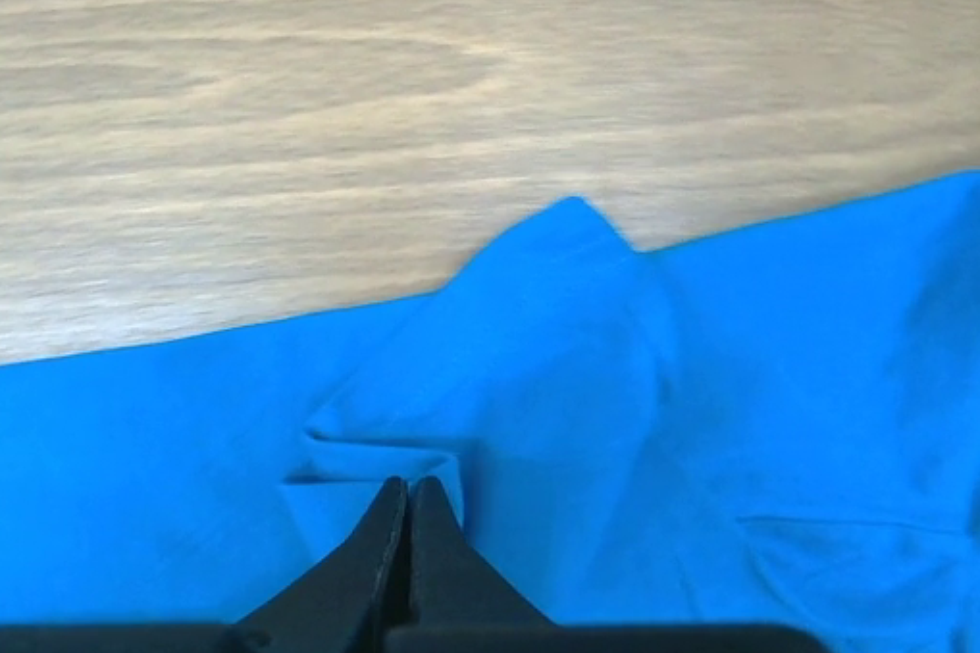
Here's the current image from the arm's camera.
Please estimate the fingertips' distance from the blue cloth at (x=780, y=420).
Around 95 millimetres to the blue cloth at (x=780, y=420).
